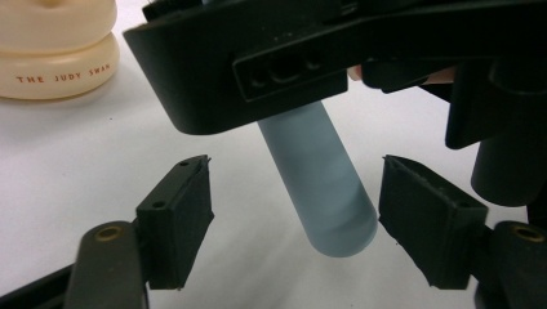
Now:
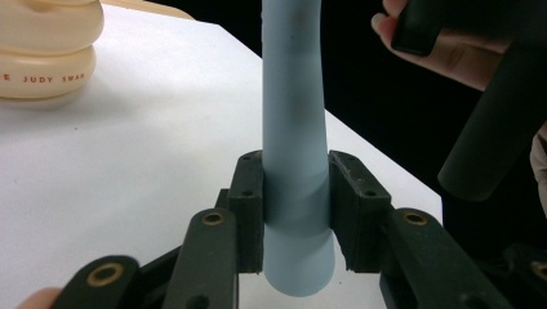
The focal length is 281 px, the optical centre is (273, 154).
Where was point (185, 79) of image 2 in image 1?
hidden
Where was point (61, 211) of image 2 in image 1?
[106, 199]
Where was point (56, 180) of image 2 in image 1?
[98, 171]
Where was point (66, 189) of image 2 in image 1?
[108, 178]
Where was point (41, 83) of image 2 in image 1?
[71, 80]
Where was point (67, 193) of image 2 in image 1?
[110, 182]
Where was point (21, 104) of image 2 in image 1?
[61, 103]
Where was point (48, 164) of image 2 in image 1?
[90, 156]
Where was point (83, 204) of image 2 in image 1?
[125, 190]
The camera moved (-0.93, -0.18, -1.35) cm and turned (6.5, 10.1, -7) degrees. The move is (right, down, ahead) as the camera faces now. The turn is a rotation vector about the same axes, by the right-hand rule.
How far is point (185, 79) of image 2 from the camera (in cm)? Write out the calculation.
Match in image 1: hidden, so can't triangulate
Estimated depth ≈ 31.1 cm
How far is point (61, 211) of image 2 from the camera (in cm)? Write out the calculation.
Match in image 1: (106, 199)
Lens distortion: small
Without the rotation = (106, 199) rotated by (-6.5, -10.1, 7) degrees = (18, 213)
Parallax in x = 18 − 61 = -43 px
Pixels from centre = 18 − 273 = -255 px
Depth = (focal length × move right − pixels from centre × move ahead) ÷ parallax = (281 × (-0.93) − (-255) × (-1.35)) ÷ (-43) = (-261.33 − 344.25) ÷ (-43) = -605.58 ÷ (-43) = 14.1 cm
